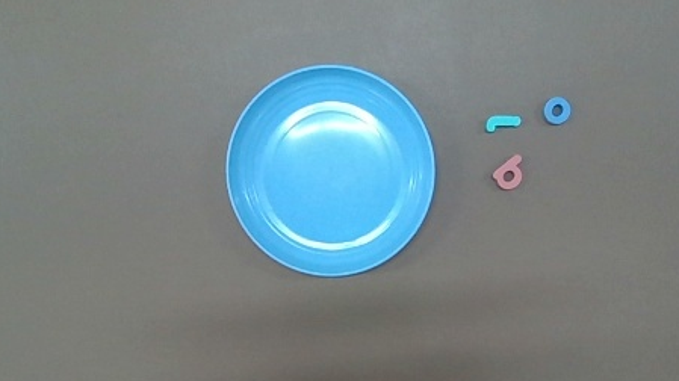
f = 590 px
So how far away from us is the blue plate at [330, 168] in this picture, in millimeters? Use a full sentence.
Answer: The blue plate at [330, 168] is at a depth of 571 mm.
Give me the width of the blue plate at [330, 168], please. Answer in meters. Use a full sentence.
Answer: The physical width of the blue plate at [330, 168] comes out to 0.199 m.
